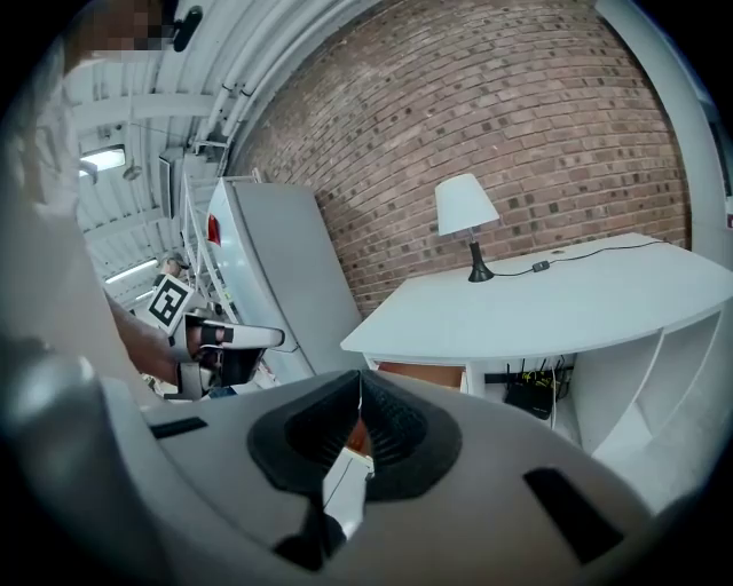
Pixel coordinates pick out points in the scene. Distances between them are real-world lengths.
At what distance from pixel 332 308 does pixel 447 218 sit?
76.0cm

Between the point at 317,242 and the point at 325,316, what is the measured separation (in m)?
0.44

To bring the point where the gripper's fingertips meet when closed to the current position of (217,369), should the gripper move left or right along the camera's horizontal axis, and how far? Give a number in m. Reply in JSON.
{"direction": "left", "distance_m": 0.207}

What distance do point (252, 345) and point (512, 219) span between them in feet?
3.17

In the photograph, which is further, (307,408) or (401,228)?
(401,228)

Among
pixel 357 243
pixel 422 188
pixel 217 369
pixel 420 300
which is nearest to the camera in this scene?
pixel 217 369

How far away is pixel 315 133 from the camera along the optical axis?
0.91m

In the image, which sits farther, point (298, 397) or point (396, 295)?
point (396, 295)

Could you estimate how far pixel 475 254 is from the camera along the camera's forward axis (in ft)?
1.86

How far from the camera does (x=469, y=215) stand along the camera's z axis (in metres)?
0.47

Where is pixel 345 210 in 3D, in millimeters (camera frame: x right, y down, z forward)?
(-129, -481, 1026)

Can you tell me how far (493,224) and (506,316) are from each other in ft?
1.74

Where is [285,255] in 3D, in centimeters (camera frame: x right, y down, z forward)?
(-39.8, -15.3, 80.6)

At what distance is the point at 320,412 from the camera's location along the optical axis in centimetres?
6.7

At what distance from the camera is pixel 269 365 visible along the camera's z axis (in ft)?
3.34

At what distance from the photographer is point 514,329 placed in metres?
0.29

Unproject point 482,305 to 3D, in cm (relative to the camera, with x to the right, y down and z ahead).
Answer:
(33.0, 5.2, 43.2)

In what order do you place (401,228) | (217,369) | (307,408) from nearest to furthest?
(307,408) → (217,369) → (401,228)

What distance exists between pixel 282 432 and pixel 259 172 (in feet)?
6.52

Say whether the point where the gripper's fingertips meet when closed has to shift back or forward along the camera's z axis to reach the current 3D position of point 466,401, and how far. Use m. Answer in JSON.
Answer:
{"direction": "back", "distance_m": 0.047}

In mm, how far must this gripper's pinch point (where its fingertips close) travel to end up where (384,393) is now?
32

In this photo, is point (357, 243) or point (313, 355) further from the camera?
point (357, 243)

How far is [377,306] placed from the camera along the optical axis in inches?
46.19

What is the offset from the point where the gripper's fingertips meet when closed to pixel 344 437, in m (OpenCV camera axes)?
(-0.006, 0.039, -0.022)

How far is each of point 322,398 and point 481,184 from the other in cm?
91.5

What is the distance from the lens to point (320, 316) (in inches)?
36.10

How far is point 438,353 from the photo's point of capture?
33.9cm
